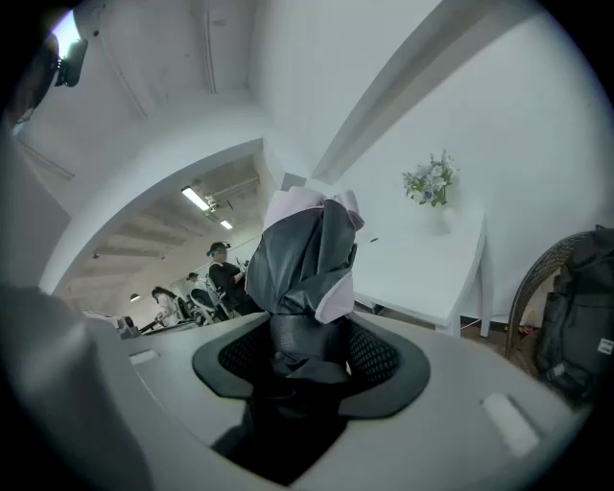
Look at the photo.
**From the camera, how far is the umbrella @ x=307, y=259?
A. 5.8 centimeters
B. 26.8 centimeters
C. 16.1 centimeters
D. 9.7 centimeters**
D

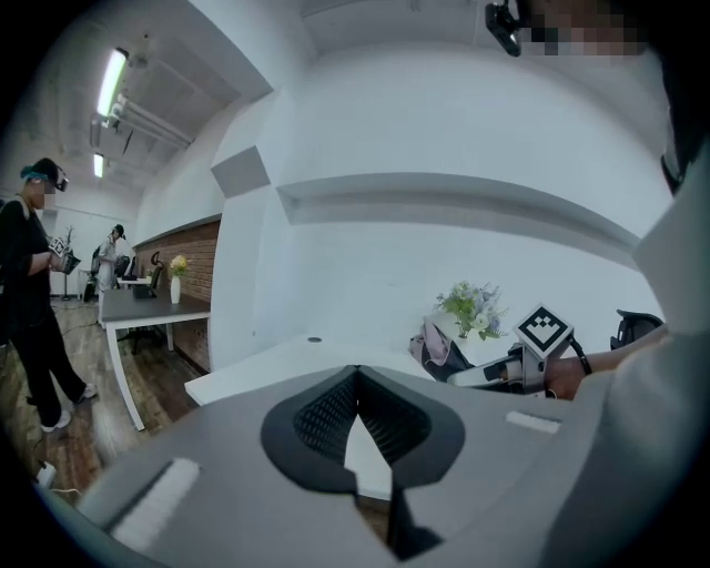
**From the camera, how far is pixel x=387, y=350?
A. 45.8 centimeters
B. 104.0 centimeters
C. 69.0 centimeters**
C

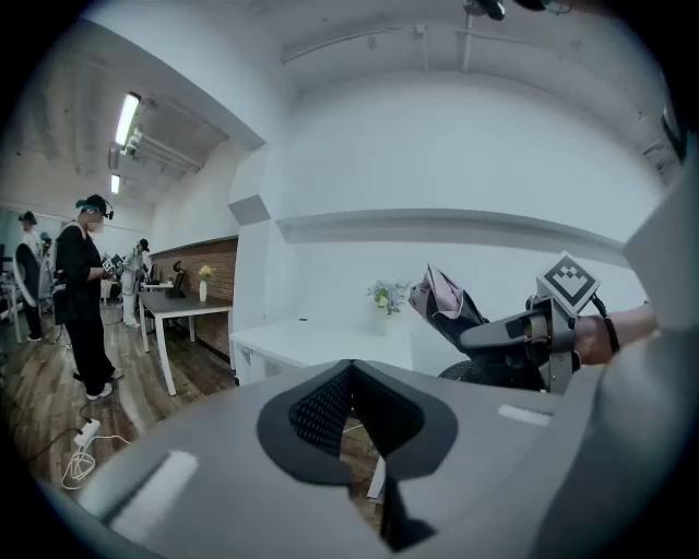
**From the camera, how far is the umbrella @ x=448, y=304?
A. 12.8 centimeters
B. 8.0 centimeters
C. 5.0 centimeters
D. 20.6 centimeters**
D

